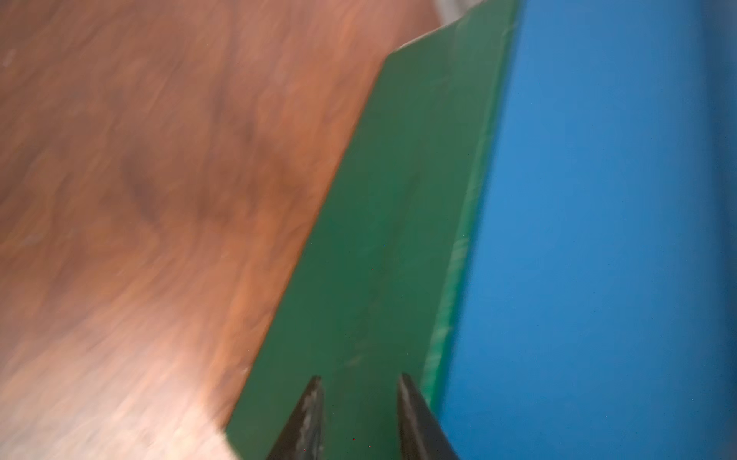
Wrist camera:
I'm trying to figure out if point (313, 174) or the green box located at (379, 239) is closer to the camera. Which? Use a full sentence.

Between point (313, 174) and the green box located at (379, 239), the one more in the foreground is the green box located at (379, 239).

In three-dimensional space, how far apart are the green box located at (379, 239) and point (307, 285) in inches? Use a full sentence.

distance from the green box located at (379, 239) to point (307, 285) is roughly 2.3 inches

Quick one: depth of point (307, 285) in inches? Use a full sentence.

Measured from the camera, point (307, 285) is 6.7 inches away.

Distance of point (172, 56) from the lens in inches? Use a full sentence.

The estimated depth of point (172, 56) from the camera is 5.0 inches.

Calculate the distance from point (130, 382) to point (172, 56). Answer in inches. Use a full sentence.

The straight-line distance between point (130, 382) and point (172, 56) is 5.9 inches.

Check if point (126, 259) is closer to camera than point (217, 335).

yes

